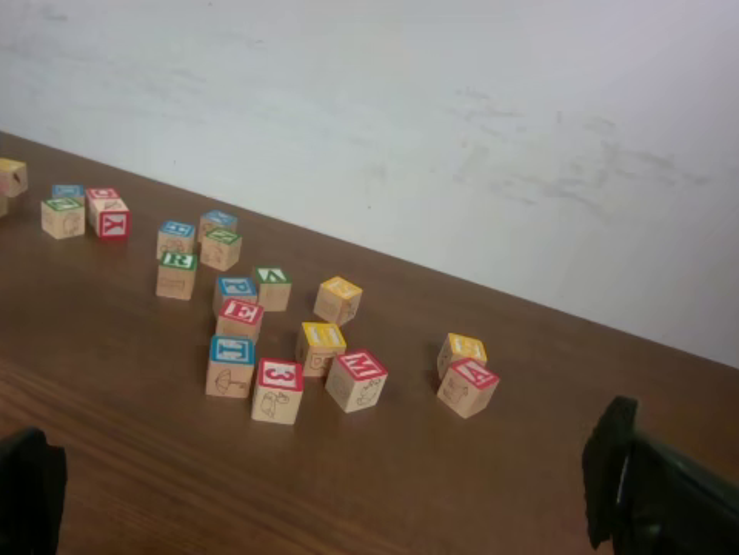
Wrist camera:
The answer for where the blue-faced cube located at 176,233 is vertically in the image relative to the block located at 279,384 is up.
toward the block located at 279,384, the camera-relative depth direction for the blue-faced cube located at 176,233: closer
